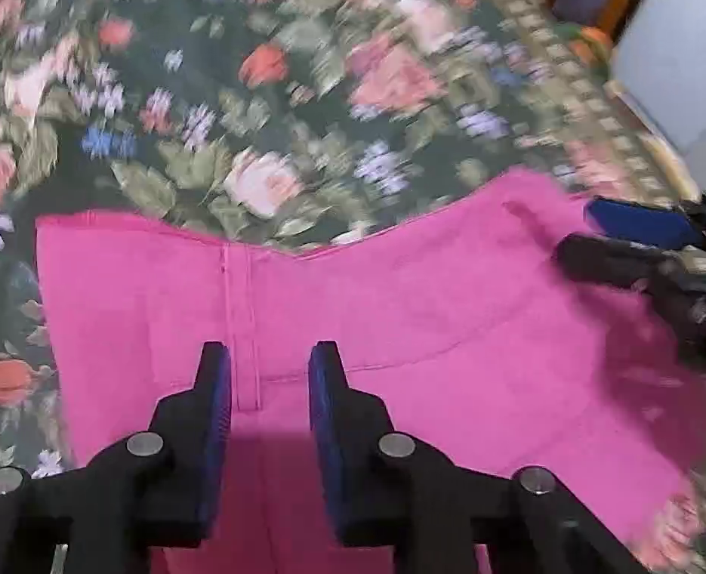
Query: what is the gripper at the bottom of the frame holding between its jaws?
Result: Nothing, its jaws are open
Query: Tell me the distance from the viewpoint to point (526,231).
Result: Around 7.9 inches.
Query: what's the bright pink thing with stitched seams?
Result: It's a pink piece of clothing or fabric with stitched seams.
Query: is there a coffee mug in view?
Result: No, there's no coffee mug in view.
